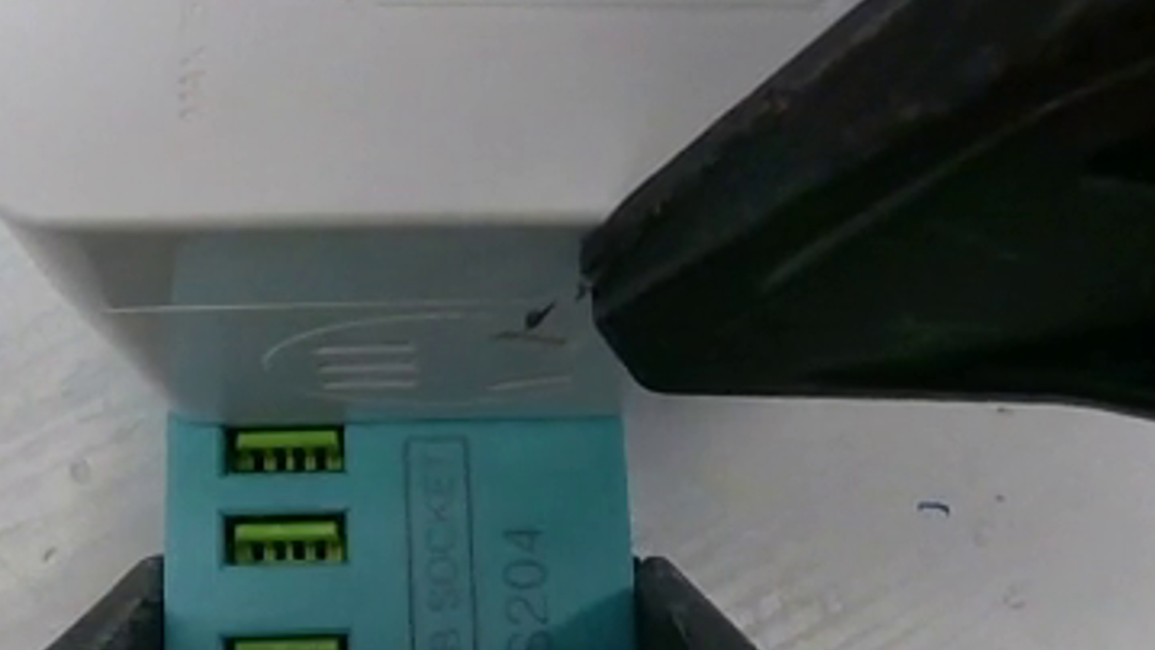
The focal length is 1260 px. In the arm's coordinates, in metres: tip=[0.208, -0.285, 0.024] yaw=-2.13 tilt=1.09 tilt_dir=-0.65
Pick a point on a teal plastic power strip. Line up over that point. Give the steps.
Teal plastic power strip: at (397, 593)
Spot straight below the gripper: (424, 584)
Gap right in the picture ≈ -0.006 m
Gap up in the picture ≈ -0.002 m
Picture right, in the arm's axes = (cos(yaw), sin(yaw)) = (cos(-2.13), sin(-2.13)) = (-0.531, -0.848)
Picture up, in the arm's axes = (-sin(yaw), cos(yaw)) = (0.848, -0.531)
Move = gap right × picture right + gap up × picture up = -0.006 × (-0.531, -0.848) + (-0.002) × (0.848, -0.531) = (0.001, 0.006) m
New position = tip + move = (0.208, -0.285) + (0.001, 0.006) = (0.209, -0.279) m
Length of the move = √(0.001² + 0.006²) = 0.006 m
Lined up to begin with (within 0.02 m)? 0.006 < 0.02, so yes
